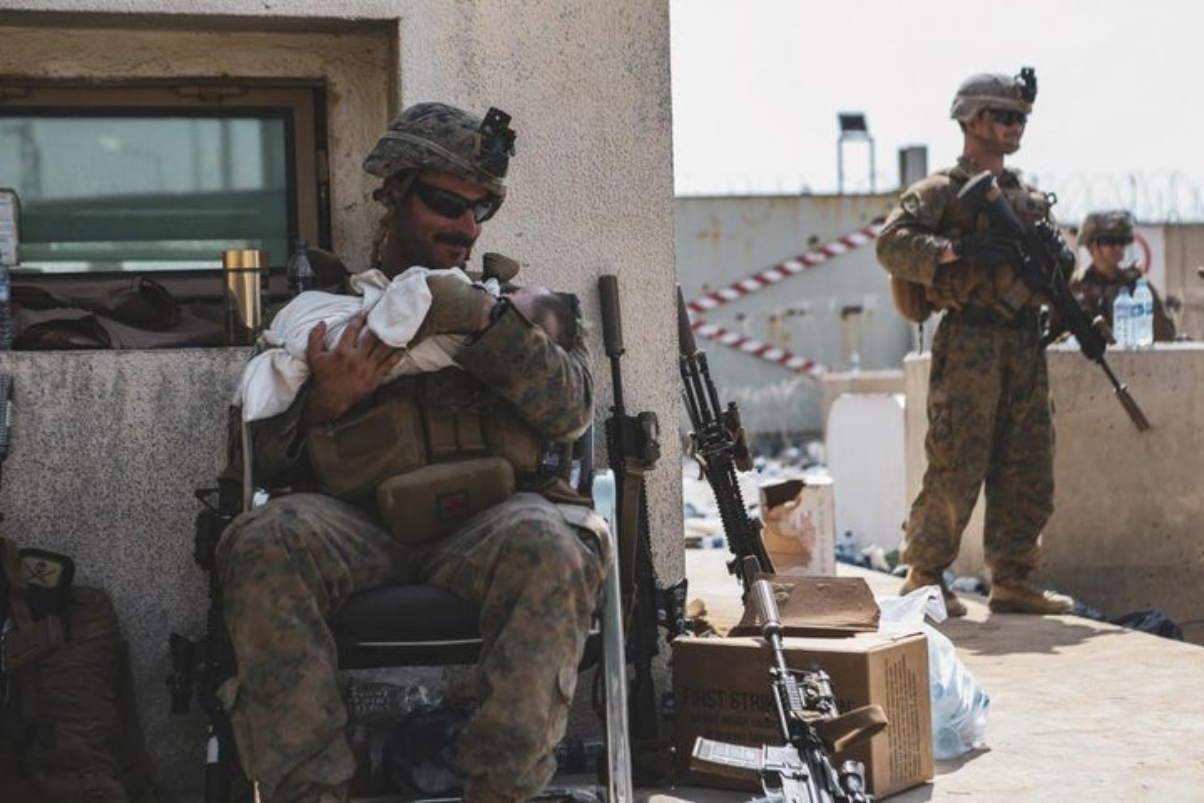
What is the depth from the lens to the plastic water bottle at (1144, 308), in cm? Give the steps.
Edge pixels: (1140, 276), (1147, 345)
True size across the line of sight ≈ 37.3 cm
Size in pixels = √((1147 - 1140)² + (345 - 276)²) = 69 px
Focal length ≈ 1640 px
Depth = focal length · true size / size in pixels = 1640 · 37.3 / 69 = 886.6 cm
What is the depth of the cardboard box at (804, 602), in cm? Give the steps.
Edge pixels: (744, 607), (880, 608)
True size across the line of sight ≈ 33.5 cm
Size in pixels = √((880 - 744)² + (608 - 607)²) = 136 px
Depth = focal length · true size / size in pixels = 1640 · 33.5 / 136 = 404.0 cm
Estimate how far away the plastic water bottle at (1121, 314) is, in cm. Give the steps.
Edge pixels: (1121, 289), (1122, 347)
True size across the line of sight ≈ 31.2 cm
Size in pixels = √((1122 - 1121)² + (347 - 289)²) = 58 px
Depth = focal length · true size / size in pixels = 1640 · 31.2 / 58 = 882.2 cm
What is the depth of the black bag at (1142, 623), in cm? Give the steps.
Edge pixels: (1110, 619), (1183, 637)
True size across the line of sight ≈ 29.7 cm
Size in pixels = √((1183 - 1110)² + (637 - 619)²) = 75 px
Depth = focal length · true size / size in pixels = 1640 · 29.7 / 75 = 649.4 cm
